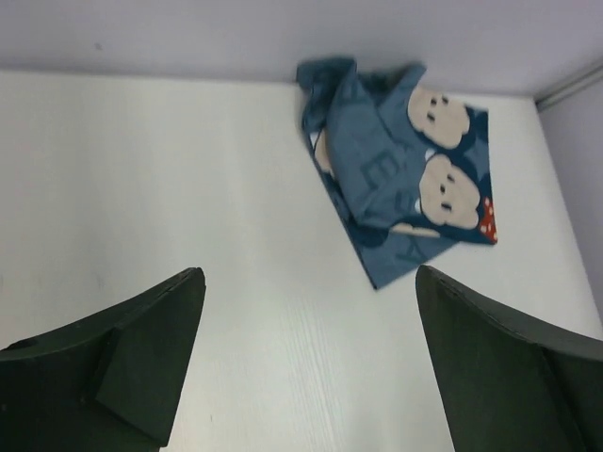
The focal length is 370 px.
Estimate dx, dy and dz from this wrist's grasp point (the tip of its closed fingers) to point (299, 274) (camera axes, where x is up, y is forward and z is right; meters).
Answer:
(-0.046, 0.354, -0.011)

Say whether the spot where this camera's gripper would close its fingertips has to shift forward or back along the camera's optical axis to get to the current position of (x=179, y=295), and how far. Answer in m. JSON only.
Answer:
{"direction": "back", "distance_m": 0.029}

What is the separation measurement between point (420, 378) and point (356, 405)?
113mm

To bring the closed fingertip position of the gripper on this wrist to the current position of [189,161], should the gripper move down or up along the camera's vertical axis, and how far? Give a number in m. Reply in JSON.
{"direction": "up", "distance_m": 0.105}

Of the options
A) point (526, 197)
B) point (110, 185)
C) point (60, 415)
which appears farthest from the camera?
point (526, 197)

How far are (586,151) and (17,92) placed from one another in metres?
0.97

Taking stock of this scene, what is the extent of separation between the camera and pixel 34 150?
1.372 ft

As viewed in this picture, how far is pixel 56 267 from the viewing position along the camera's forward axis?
1.306 feet

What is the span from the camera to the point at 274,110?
55.5 centimetres

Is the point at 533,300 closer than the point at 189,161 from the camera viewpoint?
No

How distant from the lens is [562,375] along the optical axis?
6.2 cm

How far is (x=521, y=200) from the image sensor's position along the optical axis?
0.72 meters

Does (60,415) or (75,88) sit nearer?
(60,415)

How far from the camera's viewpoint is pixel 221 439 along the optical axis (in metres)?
0.42

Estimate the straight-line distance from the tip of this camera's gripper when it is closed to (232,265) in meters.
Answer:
0.34

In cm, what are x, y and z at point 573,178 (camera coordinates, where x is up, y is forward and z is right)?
(10.3, 77.9, 57.1)

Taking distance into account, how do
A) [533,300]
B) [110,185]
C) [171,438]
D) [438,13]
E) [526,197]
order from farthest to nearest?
1. [526,197]
2. [533,300]
3. [438,13]
4. [110,185]
5. [171,438]

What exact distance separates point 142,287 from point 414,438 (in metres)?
0.42

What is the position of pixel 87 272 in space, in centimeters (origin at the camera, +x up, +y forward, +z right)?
(-5.1, 40.8, -24.5)

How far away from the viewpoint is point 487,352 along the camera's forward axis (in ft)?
0.29

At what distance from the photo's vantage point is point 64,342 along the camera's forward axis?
0.07 m

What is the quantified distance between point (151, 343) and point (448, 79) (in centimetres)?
69.4

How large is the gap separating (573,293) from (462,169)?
337 mm

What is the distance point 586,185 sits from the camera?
29.85 inches

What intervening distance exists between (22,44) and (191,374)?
0.41 meters

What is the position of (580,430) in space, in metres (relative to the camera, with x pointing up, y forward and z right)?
(-0.034, 0.061, 0.046)

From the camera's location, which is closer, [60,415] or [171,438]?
[60,415]
